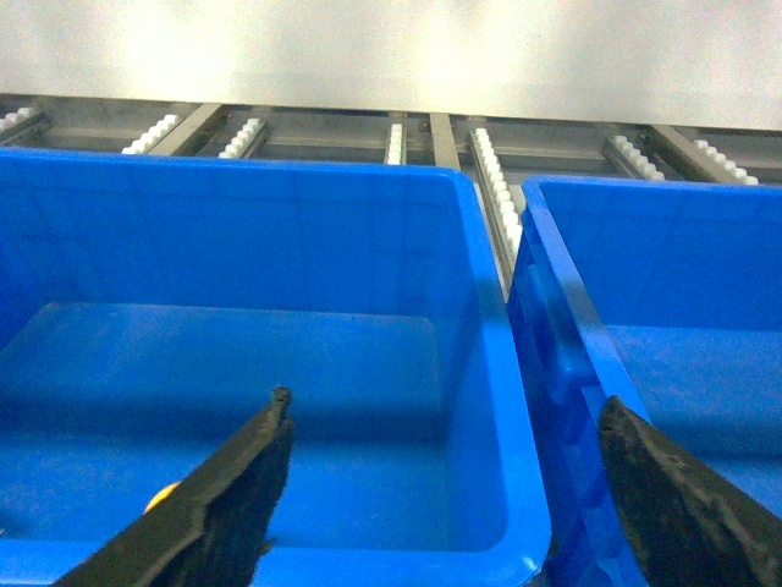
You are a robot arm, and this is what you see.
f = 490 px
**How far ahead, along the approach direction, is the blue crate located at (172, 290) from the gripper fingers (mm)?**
Roughly 344 millimeters ahead of the tips.

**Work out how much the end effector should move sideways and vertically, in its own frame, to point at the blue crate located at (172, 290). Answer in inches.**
It's 9.3 inches to the left and 6.1 inches down in the gripper's frame.

